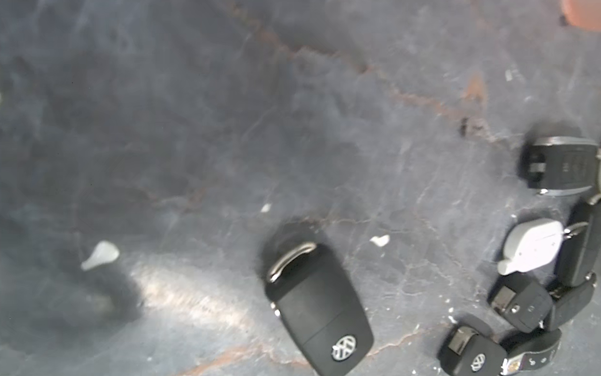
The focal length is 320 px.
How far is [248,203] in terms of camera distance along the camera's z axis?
120mm

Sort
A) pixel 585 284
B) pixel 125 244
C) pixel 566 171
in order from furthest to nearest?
1. pixel 585 284
2. pixel 566 171
3. pixel 125 244

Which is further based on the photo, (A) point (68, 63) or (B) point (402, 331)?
(B) point (402, 331)

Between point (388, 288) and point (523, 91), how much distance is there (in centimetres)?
12.5

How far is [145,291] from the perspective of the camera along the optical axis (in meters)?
0.110

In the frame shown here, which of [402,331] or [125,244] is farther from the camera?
[402,331]

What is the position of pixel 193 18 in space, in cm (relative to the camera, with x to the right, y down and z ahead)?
(-3.1, -4.6, 9.9)

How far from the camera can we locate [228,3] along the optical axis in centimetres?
10.3

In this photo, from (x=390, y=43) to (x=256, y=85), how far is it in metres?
0.059

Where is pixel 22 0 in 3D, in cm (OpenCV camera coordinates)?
(-6.6, -4.1, 8.2)

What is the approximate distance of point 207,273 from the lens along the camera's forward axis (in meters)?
0.119

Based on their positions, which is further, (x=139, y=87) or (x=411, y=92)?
(x=411, y=92)

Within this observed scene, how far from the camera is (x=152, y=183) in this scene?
104 mm

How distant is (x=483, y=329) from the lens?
22.9 cm

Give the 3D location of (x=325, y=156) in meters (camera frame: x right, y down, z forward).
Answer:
(0.010, -0.011, 0.131)

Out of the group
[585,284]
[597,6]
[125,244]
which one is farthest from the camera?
[585,284]

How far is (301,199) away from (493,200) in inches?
5.21

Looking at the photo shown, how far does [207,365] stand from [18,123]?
0.100 m

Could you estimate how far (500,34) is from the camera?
0.161 m

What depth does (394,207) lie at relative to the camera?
0.512ft

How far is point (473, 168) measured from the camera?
177mm

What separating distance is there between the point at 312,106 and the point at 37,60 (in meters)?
0.080

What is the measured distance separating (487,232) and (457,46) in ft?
0.355
